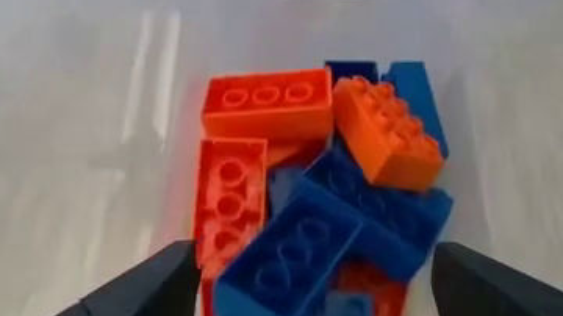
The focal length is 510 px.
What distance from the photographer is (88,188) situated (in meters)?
0.288

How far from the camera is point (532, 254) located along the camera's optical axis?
0.911 ft

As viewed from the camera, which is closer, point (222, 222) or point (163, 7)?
point (222, 222)

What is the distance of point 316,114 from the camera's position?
241 millimetres

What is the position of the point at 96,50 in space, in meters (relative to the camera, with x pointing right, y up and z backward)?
(-0.128, 0.074, -0.345)

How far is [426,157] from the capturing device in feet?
0.760

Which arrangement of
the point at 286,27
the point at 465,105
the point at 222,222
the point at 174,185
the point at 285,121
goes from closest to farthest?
the point at 222,222
the point at 285,121
the point at 174,185
the point at 465,105
the point at 286,27

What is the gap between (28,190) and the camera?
0.285 meters

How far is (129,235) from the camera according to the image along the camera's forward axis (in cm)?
27.3

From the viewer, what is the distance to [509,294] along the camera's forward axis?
7.9cm

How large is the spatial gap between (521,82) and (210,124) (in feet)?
0.716

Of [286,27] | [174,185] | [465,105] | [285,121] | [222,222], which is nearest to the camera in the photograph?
[222,222]

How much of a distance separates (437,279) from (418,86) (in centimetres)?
19.6

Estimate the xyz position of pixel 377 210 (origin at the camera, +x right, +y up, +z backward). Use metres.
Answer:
(0.042, -0.023, -0.225)

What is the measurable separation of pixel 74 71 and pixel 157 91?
0.061 metres

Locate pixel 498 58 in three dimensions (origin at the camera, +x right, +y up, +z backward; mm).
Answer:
(146, 67, -353)

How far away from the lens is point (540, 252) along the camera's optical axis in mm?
278

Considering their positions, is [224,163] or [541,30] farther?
[541,30]

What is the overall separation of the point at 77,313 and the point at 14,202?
244mm

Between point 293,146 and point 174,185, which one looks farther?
point 174,185

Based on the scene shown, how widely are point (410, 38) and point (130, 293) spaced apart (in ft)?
1.058

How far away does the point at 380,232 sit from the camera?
21.0 cm

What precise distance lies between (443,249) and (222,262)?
0.126 meters
